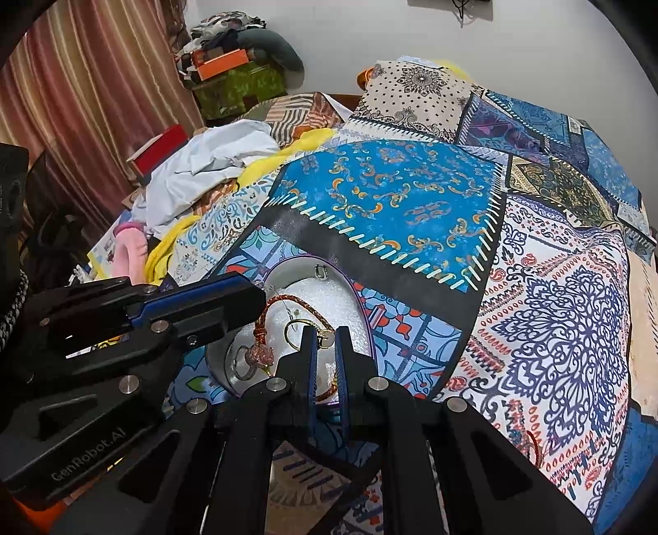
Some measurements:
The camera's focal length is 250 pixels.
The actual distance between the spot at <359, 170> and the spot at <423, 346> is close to 17.9 centimeters.
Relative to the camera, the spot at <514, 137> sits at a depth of 36.6 centimeters.
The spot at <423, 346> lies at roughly 15.2 centimeters from the camera.
